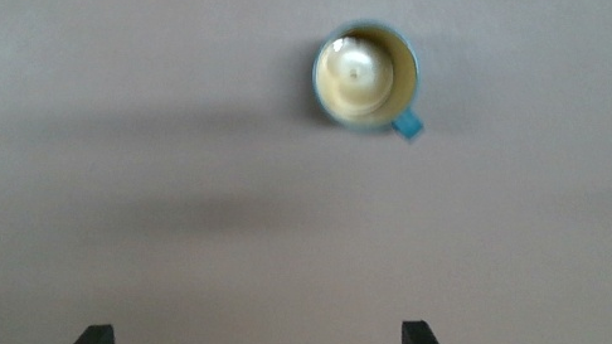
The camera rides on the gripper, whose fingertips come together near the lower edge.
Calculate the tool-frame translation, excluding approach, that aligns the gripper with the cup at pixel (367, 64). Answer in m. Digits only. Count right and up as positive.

0.084, 0.107

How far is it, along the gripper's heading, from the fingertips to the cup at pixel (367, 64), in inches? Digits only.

12.2

